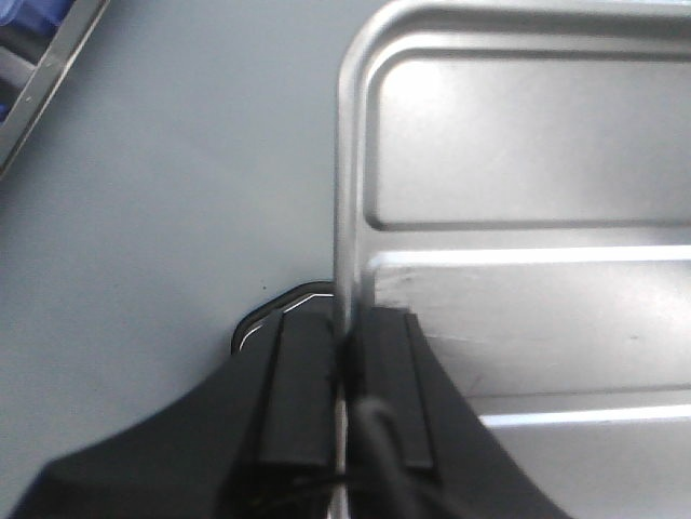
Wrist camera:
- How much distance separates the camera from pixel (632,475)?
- 148 mm
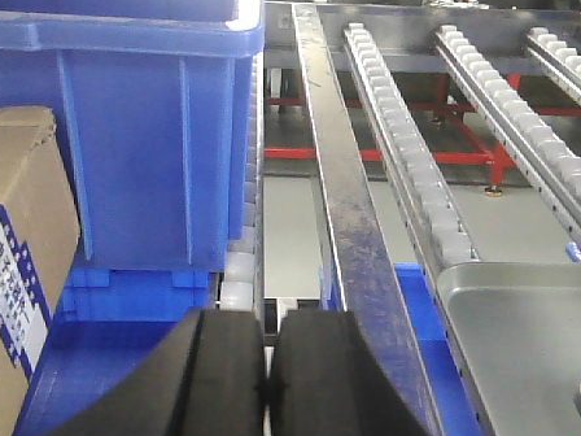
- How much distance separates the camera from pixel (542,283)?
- 461 mm
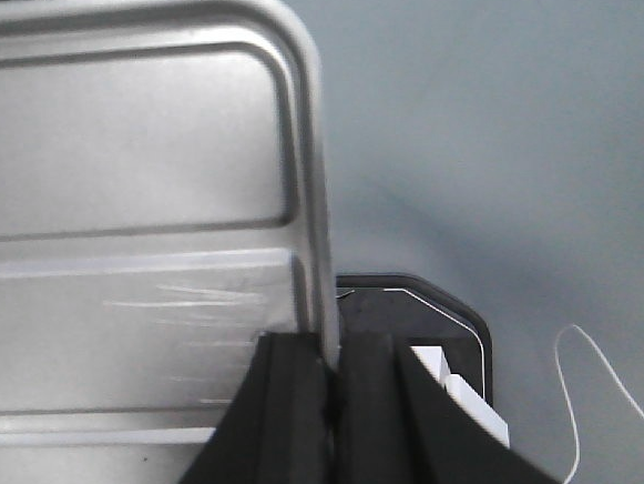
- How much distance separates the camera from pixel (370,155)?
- 979 mm
